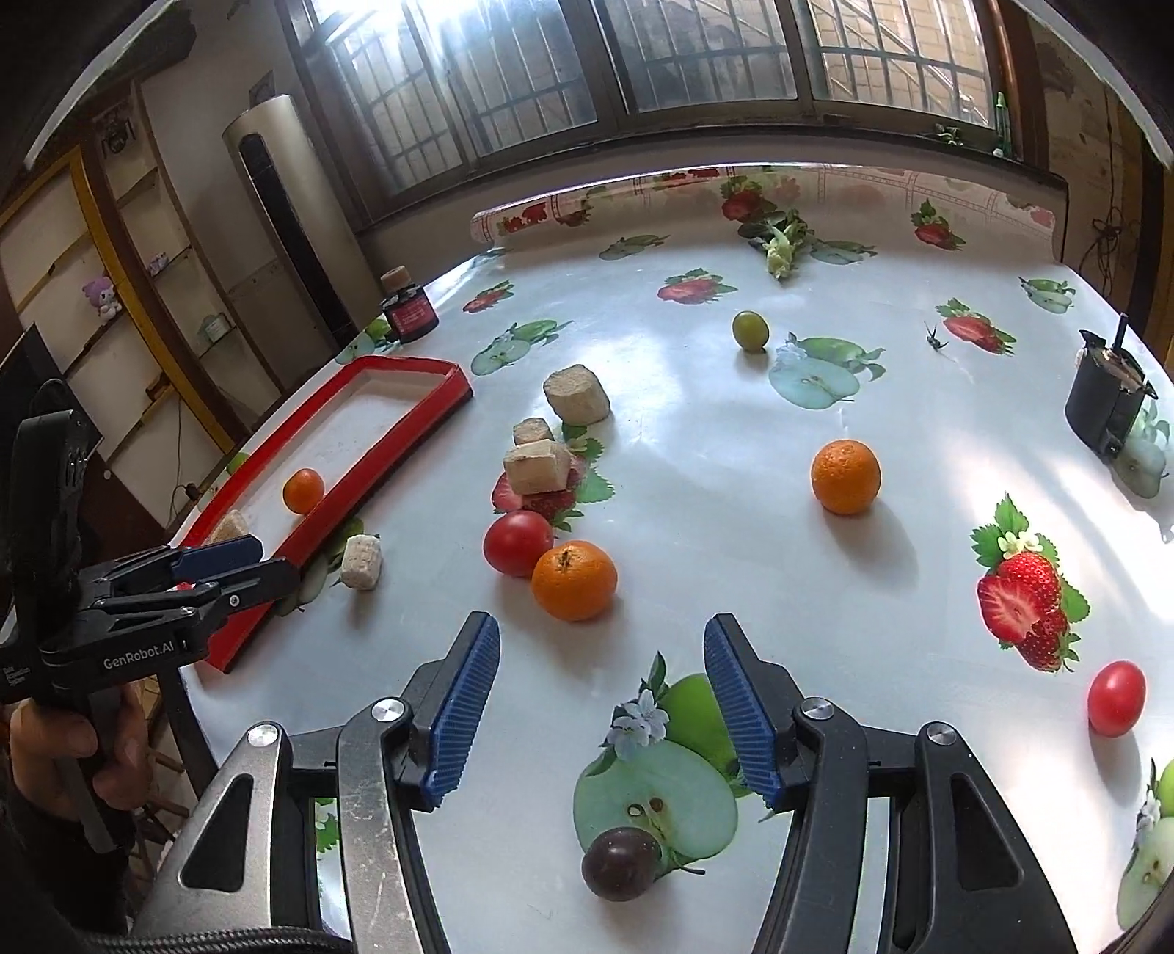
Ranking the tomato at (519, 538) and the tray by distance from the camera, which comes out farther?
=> tray
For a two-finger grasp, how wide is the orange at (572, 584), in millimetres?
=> 36
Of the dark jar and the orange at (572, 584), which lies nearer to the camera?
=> orange
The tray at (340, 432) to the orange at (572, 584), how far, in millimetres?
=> 332
